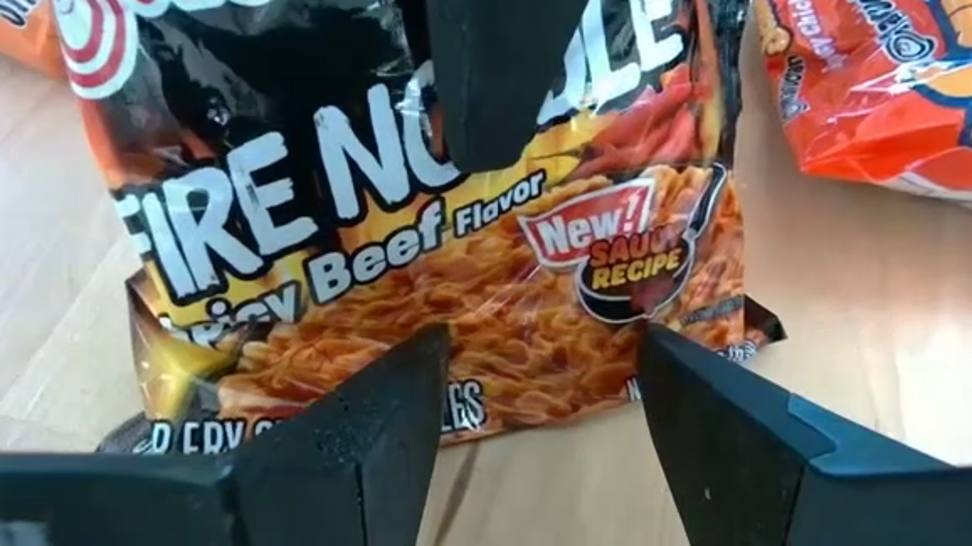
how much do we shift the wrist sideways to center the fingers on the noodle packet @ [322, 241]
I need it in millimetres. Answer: 37 left
